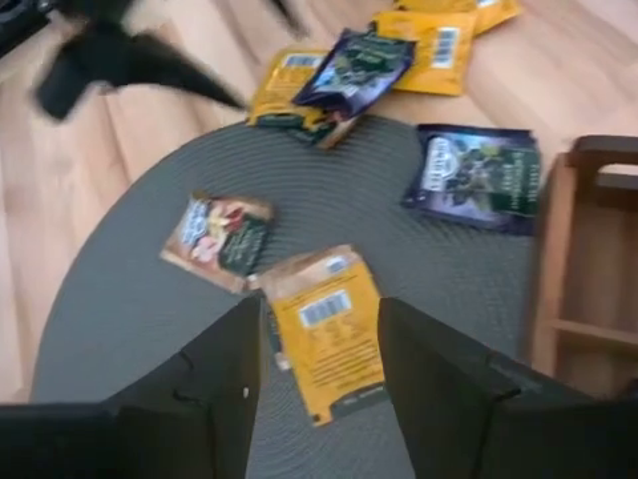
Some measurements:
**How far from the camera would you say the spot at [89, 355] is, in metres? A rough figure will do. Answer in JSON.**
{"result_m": 0.31}

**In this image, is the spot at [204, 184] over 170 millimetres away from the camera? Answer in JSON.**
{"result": true}

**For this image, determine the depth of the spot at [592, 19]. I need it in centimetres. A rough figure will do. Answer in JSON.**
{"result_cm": 29}

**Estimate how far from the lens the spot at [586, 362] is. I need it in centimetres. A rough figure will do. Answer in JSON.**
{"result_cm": 22}

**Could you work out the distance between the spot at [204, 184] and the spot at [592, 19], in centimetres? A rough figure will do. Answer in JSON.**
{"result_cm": 29}

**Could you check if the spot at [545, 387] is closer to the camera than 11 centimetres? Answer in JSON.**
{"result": true}

